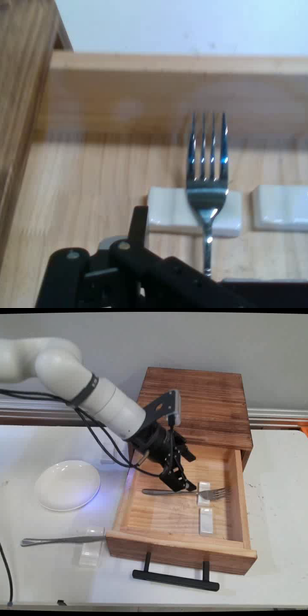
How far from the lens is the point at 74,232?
315 millimetres

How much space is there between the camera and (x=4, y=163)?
0.742ft

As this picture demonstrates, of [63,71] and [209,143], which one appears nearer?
[63,71]

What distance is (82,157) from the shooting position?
344 millimetres

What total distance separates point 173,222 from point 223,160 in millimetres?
63

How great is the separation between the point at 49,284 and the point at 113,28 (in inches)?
14.17

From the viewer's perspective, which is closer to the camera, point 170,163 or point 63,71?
point 63,71

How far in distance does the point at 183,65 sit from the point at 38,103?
10.2cm

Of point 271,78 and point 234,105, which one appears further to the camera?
point 234,105

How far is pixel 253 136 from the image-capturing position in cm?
34.1

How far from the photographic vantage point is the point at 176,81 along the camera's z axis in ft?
0.910

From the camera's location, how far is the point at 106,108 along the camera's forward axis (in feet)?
1.036

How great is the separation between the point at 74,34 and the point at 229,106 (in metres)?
0.209

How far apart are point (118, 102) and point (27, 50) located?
0.078 meters

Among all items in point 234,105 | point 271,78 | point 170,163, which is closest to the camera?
point 271,78

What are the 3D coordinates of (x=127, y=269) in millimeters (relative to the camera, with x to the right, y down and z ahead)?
(-8, 36, 121)

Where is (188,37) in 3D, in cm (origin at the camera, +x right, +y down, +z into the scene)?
(3.7, -12.4, 41.4)

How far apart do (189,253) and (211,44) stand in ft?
0.733

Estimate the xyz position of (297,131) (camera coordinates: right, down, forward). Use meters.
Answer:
(0.122, -0.019, 0.329)

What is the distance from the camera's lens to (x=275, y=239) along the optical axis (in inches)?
11.92

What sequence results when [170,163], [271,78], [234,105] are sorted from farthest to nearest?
1. [170,163]
2. [234,105]
3. [271,78]

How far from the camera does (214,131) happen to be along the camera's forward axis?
0.309 m

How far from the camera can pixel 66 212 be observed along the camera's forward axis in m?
0.322
